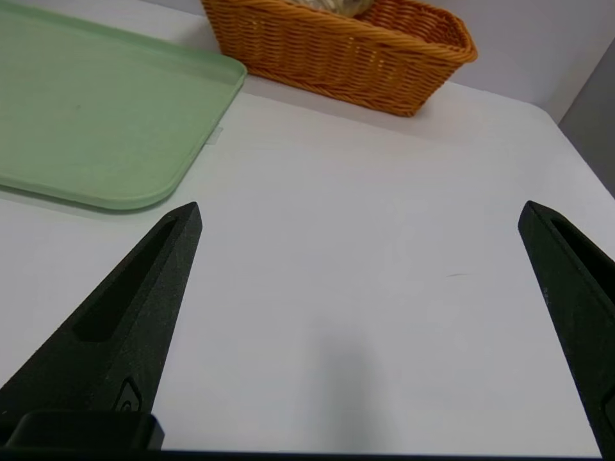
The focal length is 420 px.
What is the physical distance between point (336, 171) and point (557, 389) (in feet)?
0.719

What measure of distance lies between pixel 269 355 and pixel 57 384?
151mm

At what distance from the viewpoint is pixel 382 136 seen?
416mm

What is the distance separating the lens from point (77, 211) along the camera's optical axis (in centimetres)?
25.6

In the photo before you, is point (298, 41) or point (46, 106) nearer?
point (46, 106)

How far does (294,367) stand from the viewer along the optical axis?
206 millimetres

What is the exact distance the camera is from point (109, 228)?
25.2cm

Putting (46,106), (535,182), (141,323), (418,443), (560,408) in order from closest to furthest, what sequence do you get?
(141,323)
(418,443)
(560,408)
(46,106)
(535,182)

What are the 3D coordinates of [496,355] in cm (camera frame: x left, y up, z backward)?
(-11.0, -7.2, -23.5)

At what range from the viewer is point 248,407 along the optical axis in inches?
7.36

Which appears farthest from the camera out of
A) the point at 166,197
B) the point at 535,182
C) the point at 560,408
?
the point at 535,182

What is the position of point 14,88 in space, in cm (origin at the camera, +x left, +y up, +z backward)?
(23.5, 11.4, -34.0)

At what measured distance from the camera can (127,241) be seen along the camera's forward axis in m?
0.247

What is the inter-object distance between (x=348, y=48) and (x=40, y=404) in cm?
40.4

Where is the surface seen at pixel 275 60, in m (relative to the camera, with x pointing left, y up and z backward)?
(0.033, 0.179, -0.438)

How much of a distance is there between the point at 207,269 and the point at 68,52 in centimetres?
30.8

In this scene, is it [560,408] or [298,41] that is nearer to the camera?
[560,408]

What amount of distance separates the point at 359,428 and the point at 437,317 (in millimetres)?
90

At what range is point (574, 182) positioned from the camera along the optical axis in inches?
16.90

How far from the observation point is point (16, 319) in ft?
0.649

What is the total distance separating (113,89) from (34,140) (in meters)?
0.099

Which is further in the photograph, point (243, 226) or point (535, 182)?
point (535, 182)

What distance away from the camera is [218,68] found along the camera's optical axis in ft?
1.462
